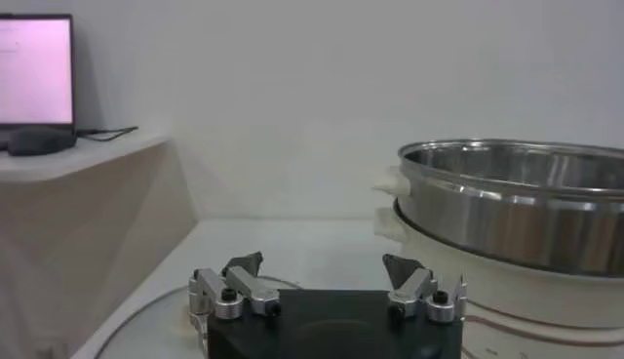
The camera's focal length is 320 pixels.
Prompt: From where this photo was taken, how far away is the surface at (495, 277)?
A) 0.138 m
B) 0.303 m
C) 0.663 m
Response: B

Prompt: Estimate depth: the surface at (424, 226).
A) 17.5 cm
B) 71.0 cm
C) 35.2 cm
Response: C

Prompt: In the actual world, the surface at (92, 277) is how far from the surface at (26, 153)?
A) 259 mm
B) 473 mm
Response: B

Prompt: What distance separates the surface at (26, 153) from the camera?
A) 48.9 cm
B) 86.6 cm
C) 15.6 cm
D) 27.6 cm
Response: A

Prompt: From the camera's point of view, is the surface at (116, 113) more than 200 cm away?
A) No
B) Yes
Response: A

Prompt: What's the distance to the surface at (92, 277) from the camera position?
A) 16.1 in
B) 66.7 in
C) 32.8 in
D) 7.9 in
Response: C

